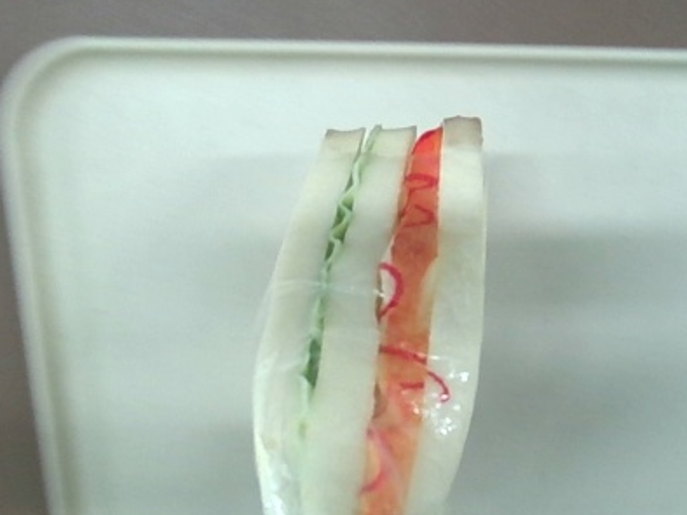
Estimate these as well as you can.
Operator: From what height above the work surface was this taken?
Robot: 259mm
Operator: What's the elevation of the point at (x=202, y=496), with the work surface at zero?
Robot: 0mm
